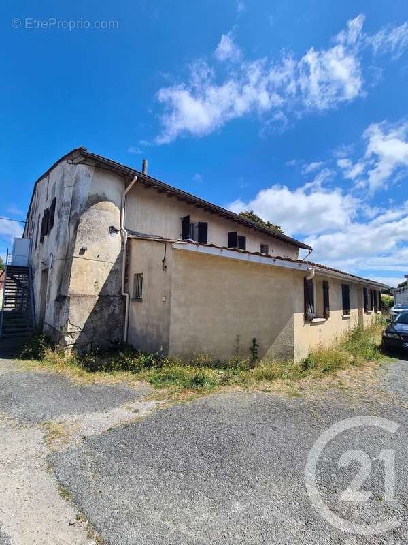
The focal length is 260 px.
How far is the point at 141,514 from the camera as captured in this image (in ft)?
7.78

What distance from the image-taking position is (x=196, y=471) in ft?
9.84

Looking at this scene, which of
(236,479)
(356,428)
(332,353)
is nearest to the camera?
(236,479)

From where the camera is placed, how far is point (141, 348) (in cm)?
793

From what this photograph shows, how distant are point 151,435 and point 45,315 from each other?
8.09 meters

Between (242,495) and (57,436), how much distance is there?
2749 millimetres

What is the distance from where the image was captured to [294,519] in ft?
7.63

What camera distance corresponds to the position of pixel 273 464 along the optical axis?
3.12 meters

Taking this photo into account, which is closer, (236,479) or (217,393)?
(236,479)

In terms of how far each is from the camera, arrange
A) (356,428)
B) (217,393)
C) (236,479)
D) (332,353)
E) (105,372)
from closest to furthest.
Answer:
(236,479) → (356,428) → (217,393) → (105,372) → (332,353)

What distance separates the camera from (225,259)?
722 centimetres

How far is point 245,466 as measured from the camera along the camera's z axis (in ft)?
10.1

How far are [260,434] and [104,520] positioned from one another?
7.57 ft

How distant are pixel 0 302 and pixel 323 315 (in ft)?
91.9

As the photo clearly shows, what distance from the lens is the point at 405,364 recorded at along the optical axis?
801 cm

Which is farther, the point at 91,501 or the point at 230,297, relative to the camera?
the point at 230,297

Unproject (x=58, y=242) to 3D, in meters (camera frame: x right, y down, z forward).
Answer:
(-5.16, -1.07, 9.12)

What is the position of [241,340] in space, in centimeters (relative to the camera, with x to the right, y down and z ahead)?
(102, 186, 708)

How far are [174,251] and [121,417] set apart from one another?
4111mm

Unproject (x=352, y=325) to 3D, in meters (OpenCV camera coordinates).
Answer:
(6.88, 2.47, 11.92)

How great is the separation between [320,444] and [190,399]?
93.0 inches

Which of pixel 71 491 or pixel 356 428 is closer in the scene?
pixel 71 491

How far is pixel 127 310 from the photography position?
870cm
